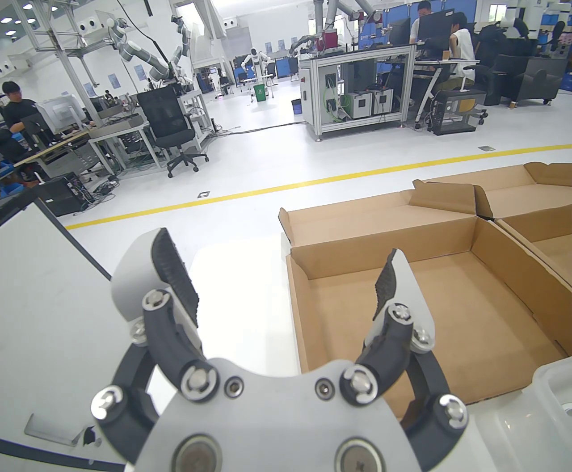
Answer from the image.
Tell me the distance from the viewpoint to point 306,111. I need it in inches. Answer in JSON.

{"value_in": 117.1}

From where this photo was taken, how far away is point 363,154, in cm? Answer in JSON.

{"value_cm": 236.9}

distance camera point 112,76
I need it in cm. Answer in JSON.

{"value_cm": 356.1}

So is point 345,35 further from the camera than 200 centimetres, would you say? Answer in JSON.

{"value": true}

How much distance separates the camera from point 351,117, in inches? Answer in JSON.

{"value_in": 110.6}

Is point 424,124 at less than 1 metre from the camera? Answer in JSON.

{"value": false}

